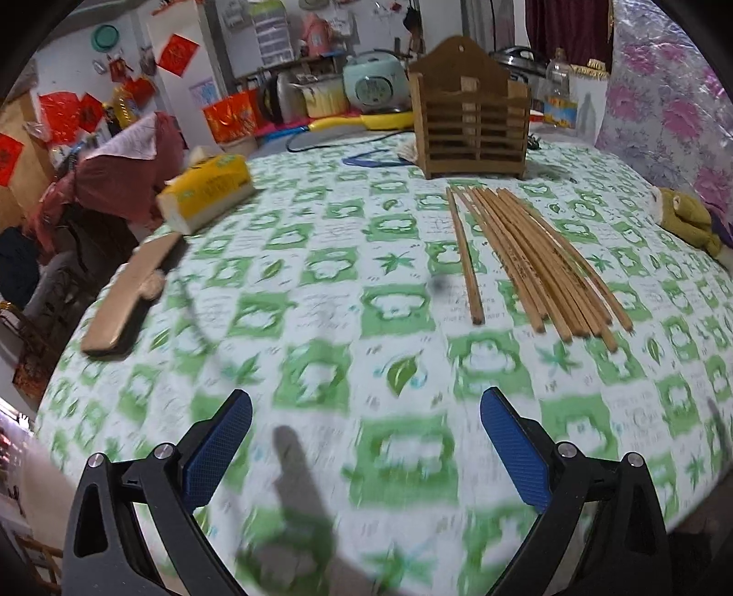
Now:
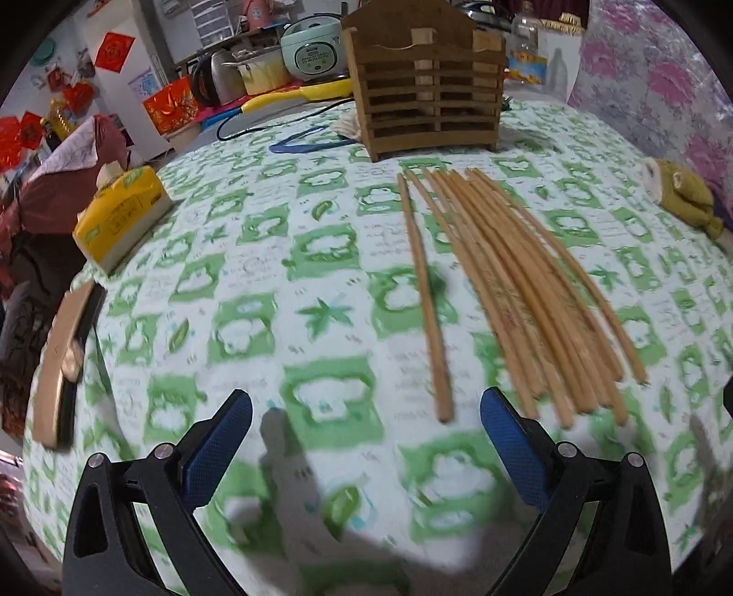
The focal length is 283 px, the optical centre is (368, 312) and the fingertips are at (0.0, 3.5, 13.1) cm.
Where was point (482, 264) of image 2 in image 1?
[503, 242]
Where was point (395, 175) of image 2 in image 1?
[444, 188]
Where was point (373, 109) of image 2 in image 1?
[430, 138]
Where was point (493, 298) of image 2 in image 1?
[510, 260]
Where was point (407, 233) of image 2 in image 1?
[452, 223]
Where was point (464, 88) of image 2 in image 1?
[499, 127]
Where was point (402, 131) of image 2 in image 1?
[451, 157]
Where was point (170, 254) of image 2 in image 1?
[258, 222]
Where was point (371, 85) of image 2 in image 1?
[429, 119]
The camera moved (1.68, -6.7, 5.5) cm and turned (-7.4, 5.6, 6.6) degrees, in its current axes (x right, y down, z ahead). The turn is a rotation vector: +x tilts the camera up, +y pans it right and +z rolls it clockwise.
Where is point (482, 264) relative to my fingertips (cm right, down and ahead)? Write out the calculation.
Match in image 1: (503, 242)
Lens distortion: too large to triangulate
Depth ≈ 15.4 cm
Right of the camera ≈ 6.7 cm
Down from the camera ≈ -2.8 cm
Offset = (right, down, depth) - fingertips = (6.7, -2.8, 15.4) - (0.0, 3.5, 13.1) = (6.7, -6.3, 2.3) cm
Between the fingers? no
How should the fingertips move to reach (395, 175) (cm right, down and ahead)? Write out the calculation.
Match in image 1: (444, 188)
Lens distortion: too large to triangulate
Depth ≈ 22.3 cm
Right of the camera ≈ 2.3 cm
Down from the camera ≈ -11.8 cm
Offset = (right, down, depth) - fingertips = (2.3, -11.8, 22.3) - (0.0, 3.5, 13.1) = (2.3, -15.3, 9.2) cm
Between the fingers? no
